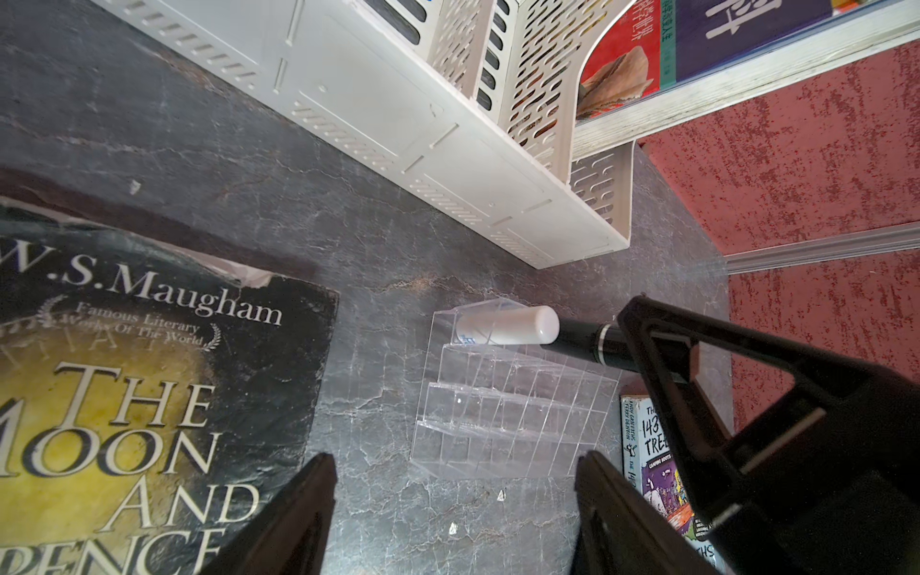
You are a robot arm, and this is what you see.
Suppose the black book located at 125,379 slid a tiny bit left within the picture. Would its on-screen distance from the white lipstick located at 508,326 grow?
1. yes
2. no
1
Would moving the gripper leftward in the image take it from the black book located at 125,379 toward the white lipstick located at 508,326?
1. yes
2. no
2
